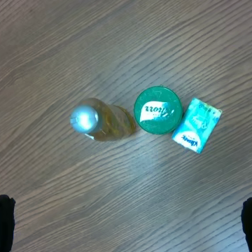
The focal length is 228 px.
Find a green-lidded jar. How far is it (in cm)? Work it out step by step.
Position in the image: (157, 110)
Edges: (133, 110), (182, 110)
Apparent size = 182 - 133 = 49 px
Actual size ≈ 6.4 cm
Distance = focal length · actual size / apparent size = 228 · 6.4 / 49 = 29.8 cm
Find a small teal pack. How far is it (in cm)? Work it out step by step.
Position in the image: (197, 125)
Edges: (184, 147), (207, 104)
Apparent size = √((207 - 184)² + (147 - 104)²) = 49 px
Actual size ≈ 7.4 cm
Distance = focal length · actual size / apparent size = 228 · 7.4 / 49 = 34.4 cm
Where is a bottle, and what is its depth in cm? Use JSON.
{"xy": [98, 120], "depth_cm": 23.7}
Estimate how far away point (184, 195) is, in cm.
37.7
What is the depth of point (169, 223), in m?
0.38
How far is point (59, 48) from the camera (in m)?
0.42
